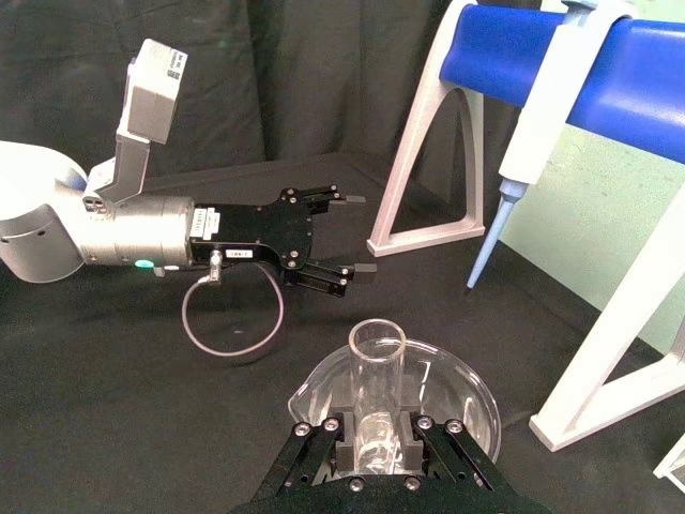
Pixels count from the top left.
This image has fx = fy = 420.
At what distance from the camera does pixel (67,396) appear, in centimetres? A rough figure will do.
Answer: ~34 centimetres
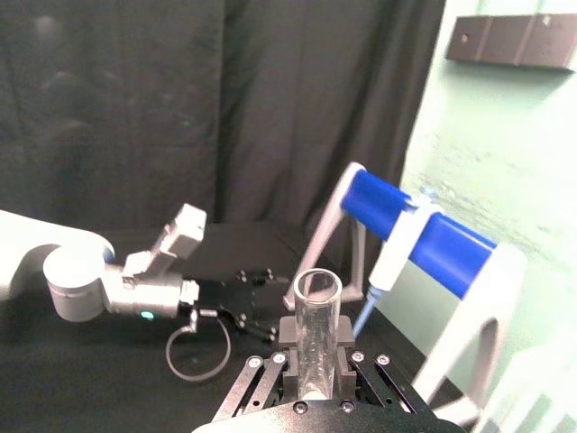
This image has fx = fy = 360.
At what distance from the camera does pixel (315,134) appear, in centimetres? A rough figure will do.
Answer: ~88 centimetres
